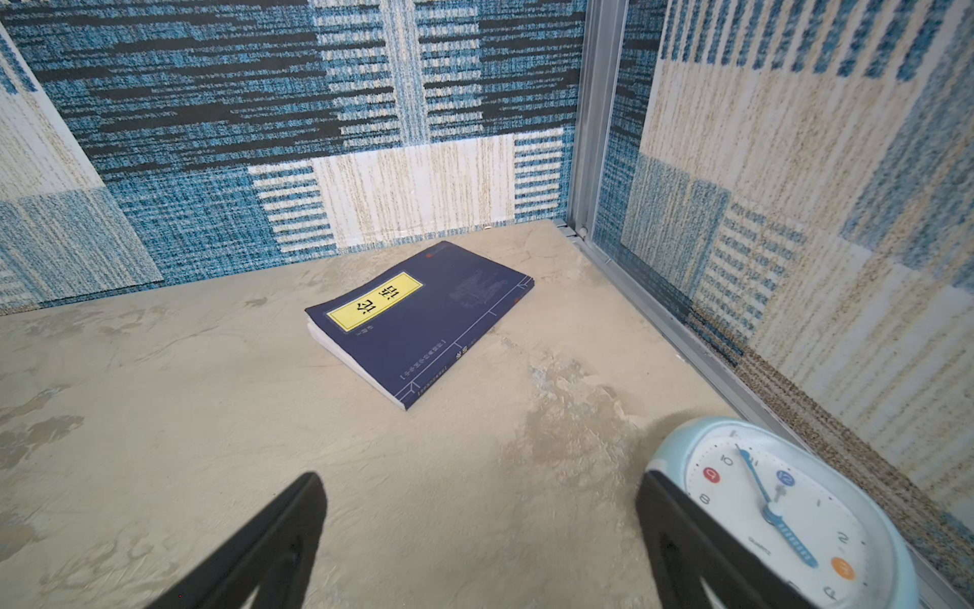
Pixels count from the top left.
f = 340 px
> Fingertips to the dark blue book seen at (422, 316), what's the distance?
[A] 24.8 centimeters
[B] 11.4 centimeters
A
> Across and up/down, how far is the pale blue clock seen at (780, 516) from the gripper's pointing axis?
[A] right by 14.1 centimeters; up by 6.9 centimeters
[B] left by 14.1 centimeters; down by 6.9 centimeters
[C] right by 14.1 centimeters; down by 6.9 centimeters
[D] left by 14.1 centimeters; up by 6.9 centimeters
C
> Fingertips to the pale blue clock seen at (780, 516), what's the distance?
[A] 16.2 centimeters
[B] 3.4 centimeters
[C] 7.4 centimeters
A
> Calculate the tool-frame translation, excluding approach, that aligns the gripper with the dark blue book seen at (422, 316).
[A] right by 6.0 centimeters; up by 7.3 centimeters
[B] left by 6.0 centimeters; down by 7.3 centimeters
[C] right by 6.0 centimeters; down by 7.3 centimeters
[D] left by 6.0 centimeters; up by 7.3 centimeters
B
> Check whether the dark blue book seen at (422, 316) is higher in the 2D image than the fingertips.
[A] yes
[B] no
A
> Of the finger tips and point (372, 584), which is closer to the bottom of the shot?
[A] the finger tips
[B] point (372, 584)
B
